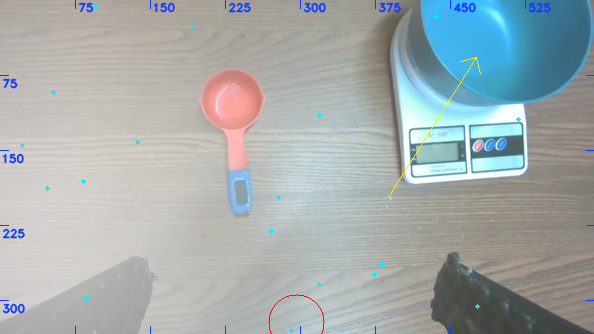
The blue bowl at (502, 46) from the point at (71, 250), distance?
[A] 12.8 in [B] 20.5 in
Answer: [B]
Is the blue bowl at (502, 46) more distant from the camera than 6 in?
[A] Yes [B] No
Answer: [A]
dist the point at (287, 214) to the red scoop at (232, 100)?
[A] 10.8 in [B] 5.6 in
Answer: [B]
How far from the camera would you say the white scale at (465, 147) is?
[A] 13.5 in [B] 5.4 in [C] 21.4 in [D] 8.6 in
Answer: [A]
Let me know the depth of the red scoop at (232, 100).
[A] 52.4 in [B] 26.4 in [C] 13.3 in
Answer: [C]
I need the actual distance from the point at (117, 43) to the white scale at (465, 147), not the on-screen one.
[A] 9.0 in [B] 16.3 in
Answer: [B]
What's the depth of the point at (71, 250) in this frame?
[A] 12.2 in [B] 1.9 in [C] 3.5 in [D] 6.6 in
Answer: [A]
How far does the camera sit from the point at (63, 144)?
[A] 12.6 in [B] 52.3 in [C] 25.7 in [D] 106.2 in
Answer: [A]
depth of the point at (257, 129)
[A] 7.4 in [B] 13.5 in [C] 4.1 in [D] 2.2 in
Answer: [B]
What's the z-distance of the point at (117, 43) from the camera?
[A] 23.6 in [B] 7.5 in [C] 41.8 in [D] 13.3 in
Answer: [D]
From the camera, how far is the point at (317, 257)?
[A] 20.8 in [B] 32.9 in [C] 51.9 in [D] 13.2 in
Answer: [D]
